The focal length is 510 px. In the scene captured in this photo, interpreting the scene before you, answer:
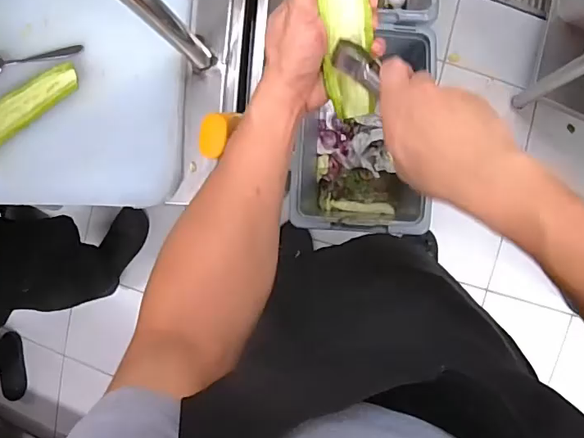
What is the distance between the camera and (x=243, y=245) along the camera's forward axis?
38.3cm

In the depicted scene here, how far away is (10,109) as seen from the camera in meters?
0.556

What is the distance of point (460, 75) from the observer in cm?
135.8

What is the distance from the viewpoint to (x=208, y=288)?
0.364 meters

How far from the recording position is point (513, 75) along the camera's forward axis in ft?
4.272

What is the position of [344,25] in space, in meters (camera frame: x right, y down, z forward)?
(0.044, -0.168, 0.413)

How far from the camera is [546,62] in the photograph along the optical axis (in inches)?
48.70

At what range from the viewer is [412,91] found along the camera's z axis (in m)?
0.347

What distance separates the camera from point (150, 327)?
0.345 meters

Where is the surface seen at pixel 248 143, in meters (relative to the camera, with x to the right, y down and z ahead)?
(-0.035, -0.060, 0.400)

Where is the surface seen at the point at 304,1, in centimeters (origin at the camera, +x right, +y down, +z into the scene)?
(0.8, -17.8, 38.5)

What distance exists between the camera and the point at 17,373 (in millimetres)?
1482
